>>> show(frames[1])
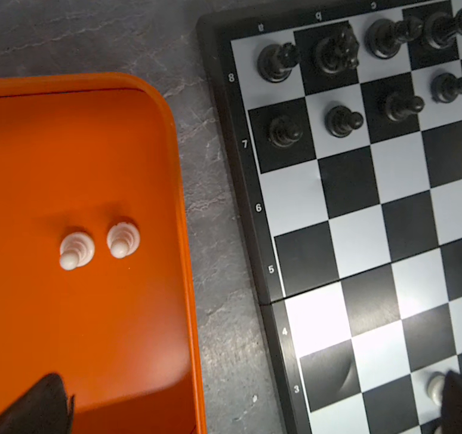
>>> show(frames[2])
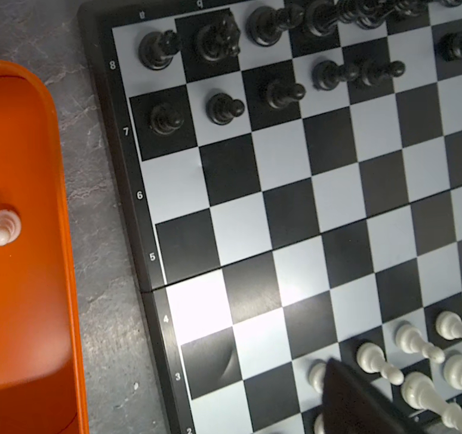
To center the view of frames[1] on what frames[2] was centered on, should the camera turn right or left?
Right.
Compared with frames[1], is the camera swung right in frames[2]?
Yes.
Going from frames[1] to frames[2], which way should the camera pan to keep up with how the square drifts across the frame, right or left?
Left.
